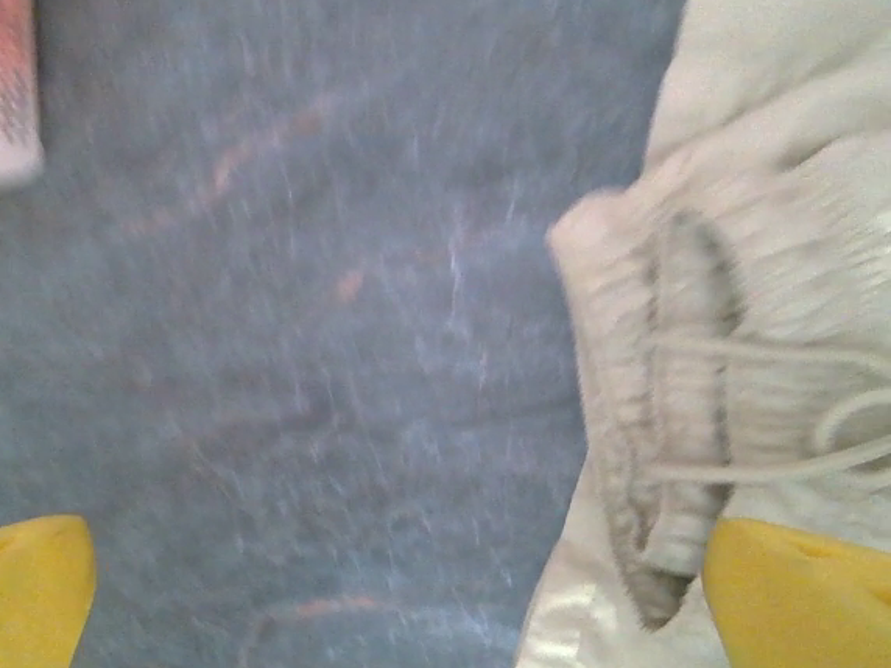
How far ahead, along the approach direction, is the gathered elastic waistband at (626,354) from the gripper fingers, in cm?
12.9
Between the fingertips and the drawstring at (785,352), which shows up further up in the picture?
the drawstring at (785,352)
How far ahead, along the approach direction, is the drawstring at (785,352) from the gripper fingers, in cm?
10.1
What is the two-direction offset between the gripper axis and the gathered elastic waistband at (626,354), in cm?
right by 8.5, down by 3.9
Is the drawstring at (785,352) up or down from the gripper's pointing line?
down
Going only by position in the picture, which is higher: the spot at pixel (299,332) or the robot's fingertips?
the spot at pixel (299,332)
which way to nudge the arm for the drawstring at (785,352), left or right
right
